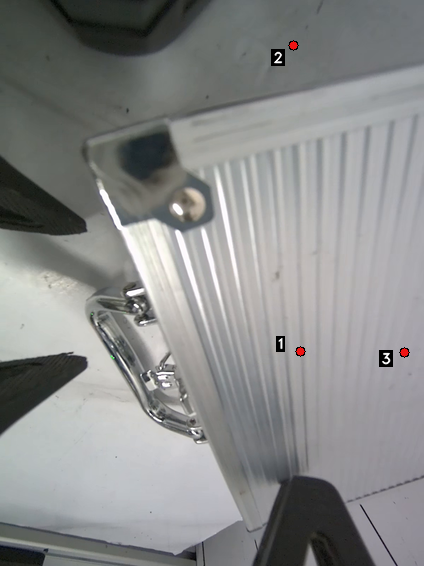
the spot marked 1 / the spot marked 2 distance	0.107 m
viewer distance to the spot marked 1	0.071 m
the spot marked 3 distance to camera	0.081 m
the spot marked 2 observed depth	0.086 m
